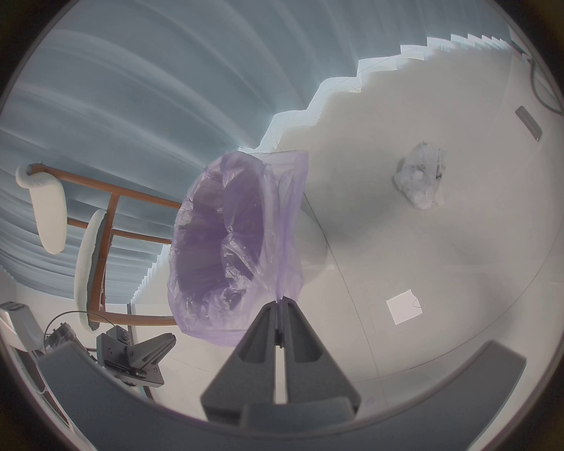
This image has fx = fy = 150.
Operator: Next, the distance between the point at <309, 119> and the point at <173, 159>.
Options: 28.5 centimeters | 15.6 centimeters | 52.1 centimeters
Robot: 52.1 centimeters
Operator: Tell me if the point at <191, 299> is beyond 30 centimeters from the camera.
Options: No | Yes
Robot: No
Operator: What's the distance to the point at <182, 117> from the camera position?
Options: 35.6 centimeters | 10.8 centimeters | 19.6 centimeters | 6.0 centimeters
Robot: 35.6 centimeters
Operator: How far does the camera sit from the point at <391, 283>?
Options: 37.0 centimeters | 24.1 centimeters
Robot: 24.1 centimeters
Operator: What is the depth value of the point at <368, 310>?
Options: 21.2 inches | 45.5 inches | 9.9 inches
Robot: 9.9 inches
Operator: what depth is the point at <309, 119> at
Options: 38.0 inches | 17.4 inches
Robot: 17.4 inches
